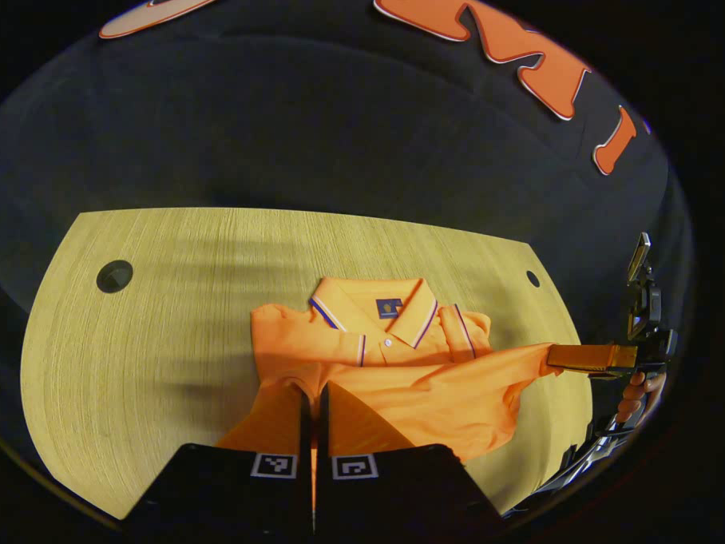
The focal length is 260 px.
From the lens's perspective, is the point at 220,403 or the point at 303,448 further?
the point at 220,403

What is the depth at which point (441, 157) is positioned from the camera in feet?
1.155

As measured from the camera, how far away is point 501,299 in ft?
1.453

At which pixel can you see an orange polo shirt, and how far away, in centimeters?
(425,386), 22.5 centimeters

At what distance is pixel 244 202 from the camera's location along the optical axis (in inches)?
14.38

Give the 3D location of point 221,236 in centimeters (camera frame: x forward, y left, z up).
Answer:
(32.5, 20.1, 6.1)

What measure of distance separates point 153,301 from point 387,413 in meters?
0.296

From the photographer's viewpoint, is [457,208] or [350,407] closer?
[350,407]

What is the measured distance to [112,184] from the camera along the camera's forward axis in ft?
0.747

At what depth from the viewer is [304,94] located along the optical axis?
9.03 inches

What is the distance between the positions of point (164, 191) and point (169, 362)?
0.293 meters

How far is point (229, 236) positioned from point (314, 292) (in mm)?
161

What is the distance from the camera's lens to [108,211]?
26.8 centimetres

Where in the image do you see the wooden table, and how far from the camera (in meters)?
(154, 346), 0.196 meters

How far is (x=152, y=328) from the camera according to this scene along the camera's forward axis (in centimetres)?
20.6

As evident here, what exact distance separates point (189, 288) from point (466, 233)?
55.0 cm

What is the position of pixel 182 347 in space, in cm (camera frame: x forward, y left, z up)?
(20.9, 18.6, -9.2)

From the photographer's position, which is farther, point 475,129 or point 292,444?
point 475,129

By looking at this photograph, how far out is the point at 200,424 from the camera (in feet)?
0.543
